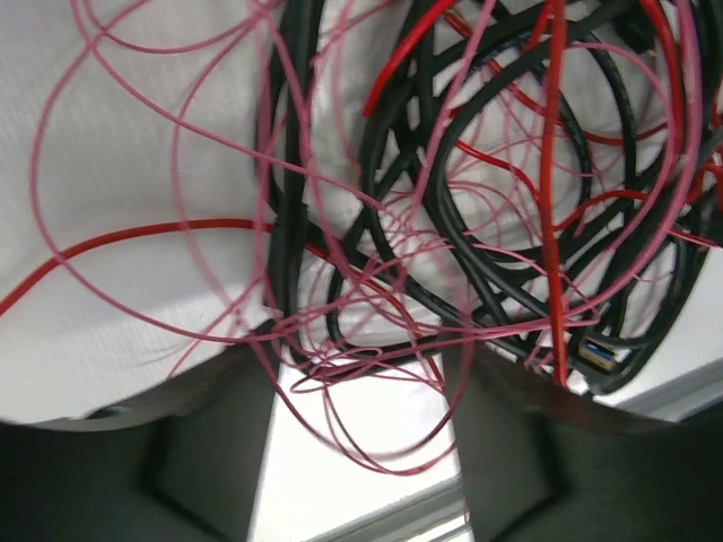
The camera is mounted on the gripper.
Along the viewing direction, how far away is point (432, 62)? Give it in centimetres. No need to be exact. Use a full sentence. The z-distance from the camera to point (432, 62) is 14 centimetres.
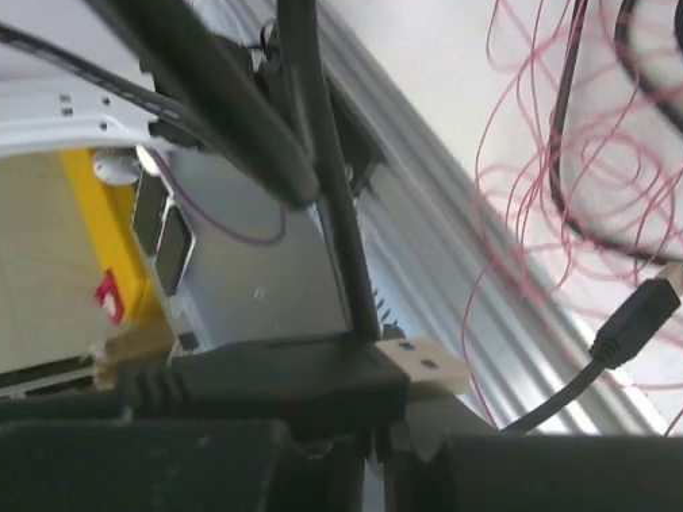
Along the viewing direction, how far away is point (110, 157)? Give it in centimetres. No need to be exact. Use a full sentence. The z-distance from the camera to point (110, 157) is 111 centimetres.
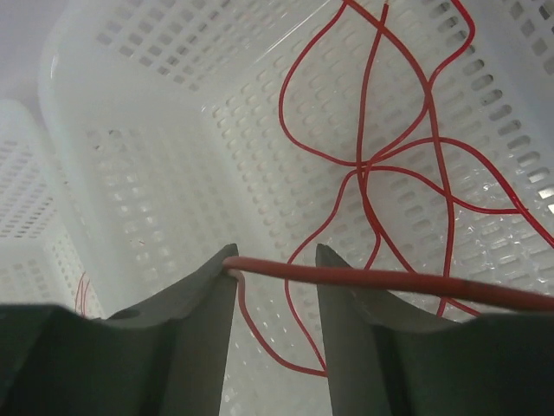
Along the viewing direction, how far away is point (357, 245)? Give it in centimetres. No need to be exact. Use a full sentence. The z-distance from the camera to point (357, 245) is 22 centimetres.
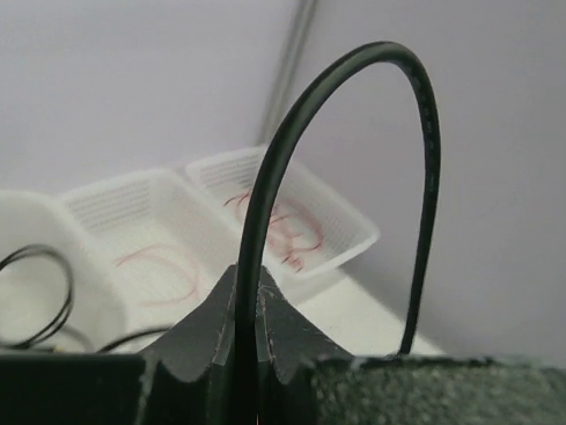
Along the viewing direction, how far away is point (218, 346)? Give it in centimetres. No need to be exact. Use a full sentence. The z-distance from the camera to point (218, 346) is 8 centimetres.
